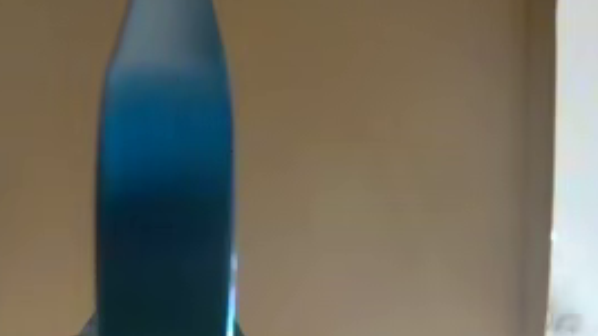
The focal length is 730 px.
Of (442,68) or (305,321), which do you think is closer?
(442,68)

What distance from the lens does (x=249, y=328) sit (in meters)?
0.998

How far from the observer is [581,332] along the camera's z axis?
9.391 feet

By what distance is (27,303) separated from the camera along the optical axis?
0.947m

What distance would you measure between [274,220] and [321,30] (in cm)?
24.9

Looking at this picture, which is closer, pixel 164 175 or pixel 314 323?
pixel 164 175

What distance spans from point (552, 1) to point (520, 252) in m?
0.326

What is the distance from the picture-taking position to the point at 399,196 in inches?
37.93

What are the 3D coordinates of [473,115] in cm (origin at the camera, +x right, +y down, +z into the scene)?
(21.1, -6.7, 94.3)

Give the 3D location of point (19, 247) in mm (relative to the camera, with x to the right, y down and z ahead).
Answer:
(-364, 106, 920)

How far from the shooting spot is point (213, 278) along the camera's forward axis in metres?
0.061

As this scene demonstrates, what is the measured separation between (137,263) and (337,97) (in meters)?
0.858

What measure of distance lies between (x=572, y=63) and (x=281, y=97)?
1861 mm

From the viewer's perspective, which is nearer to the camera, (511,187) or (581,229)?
(511,187)

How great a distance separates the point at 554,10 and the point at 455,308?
404 mm

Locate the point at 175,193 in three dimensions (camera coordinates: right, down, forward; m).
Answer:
(-0.010, 0.002, 0.060)

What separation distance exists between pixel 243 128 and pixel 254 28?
12.6 centimetres

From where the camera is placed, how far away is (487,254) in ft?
3.304

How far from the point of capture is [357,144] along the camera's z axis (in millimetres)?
933

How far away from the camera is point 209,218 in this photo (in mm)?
61

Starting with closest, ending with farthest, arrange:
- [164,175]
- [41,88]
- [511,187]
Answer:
1. [164,175]
2. [41,88]
3. [511,187]

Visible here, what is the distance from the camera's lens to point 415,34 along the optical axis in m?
0.902

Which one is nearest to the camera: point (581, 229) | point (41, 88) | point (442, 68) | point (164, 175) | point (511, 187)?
point (164, 175)
